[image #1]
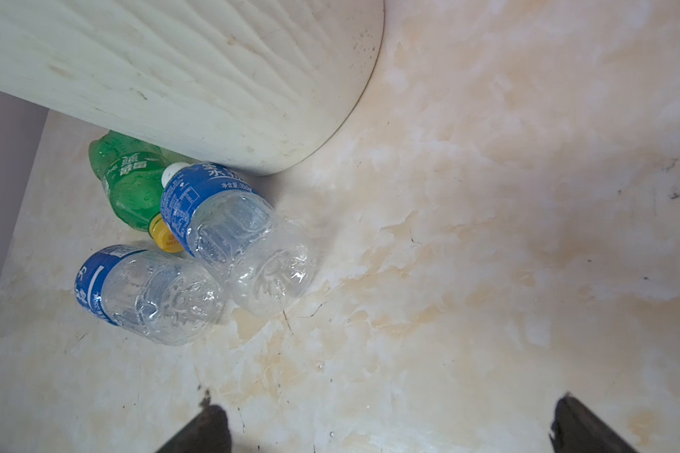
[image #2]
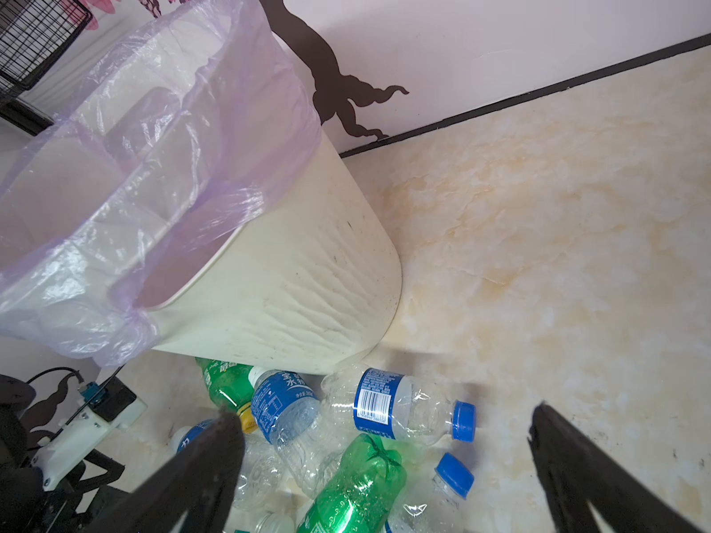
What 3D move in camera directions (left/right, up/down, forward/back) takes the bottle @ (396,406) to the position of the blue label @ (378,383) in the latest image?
0.7 inches left, then 0.5 inches up, then 0.7 inches forward
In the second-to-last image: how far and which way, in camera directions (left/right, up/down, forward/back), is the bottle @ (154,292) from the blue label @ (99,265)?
2.5 inches right, then 0.6 inches down, then 1.1 inches back
